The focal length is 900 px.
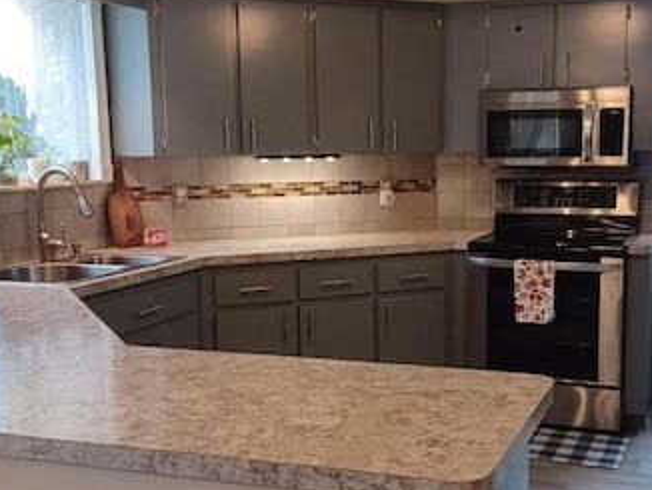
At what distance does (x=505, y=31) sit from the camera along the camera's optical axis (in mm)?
4334

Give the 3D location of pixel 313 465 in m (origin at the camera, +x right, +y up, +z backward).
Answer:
(-0.02, -0.30, -1.22)

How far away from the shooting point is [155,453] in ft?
4.29

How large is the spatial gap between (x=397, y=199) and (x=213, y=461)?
143 inches

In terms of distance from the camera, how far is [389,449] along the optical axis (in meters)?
1.26

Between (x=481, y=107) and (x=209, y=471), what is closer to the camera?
(x=209, y=471)

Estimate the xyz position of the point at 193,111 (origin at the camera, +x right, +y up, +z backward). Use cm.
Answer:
(-60, 61, -414)

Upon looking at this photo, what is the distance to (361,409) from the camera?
145cm

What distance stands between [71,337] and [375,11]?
9.08 feet

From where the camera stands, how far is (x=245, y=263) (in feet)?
13.0

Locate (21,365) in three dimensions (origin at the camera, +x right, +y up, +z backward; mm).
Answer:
(-609, -242, -1854)

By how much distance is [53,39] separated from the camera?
392 cm

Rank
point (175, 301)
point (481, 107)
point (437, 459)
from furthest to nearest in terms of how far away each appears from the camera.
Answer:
point (481, 107) > point (175, 301) > point (437, 459)

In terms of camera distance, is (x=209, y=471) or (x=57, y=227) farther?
(x=57, y=227)

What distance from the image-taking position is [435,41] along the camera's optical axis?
4.48m

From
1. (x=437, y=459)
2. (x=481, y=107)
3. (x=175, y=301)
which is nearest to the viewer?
(x=437, y=459)

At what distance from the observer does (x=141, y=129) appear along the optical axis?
412cm

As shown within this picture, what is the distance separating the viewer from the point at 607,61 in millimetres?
4150

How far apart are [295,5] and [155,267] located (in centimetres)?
148

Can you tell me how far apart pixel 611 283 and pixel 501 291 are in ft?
1.67

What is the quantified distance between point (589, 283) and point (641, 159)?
0.86m

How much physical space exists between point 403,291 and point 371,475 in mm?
3081
